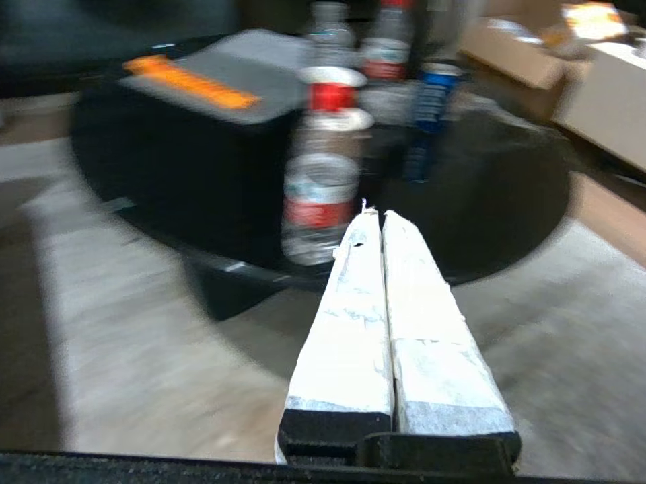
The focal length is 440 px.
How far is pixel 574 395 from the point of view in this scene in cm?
93.0

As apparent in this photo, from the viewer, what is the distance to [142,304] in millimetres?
993

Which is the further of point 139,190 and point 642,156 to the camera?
point 642,156

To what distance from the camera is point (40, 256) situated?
1072 millimetres

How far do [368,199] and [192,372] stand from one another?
0.519 meters

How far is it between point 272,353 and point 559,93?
1720 millimetres

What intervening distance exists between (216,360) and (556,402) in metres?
0.729

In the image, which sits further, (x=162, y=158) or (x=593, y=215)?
(x=593, y=215)

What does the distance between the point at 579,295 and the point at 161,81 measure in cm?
117.0

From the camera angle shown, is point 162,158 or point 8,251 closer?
point 162,158

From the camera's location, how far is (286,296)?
3.465 feet

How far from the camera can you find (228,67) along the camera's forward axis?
958 mm

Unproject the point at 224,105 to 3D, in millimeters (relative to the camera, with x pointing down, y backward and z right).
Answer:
(-253, -818, -182)

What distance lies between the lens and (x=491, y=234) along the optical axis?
2.007 ft

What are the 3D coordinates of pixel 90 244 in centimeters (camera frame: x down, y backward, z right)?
(0.6, -111.9, -58.6)

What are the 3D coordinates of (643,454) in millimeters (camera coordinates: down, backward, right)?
(428, -844, 647)

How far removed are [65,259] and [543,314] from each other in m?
1.202

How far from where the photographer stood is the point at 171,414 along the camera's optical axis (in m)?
0.811

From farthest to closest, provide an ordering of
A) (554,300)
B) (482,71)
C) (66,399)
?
(482,71) > (554,300) > (66,399)

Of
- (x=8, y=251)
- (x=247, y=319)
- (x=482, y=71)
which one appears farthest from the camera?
(x=482, y=71)

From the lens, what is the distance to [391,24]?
79.8 centimetres

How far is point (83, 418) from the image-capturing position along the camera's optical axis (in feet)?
2.590

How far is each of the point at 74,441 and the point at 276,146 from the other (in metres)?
0.609
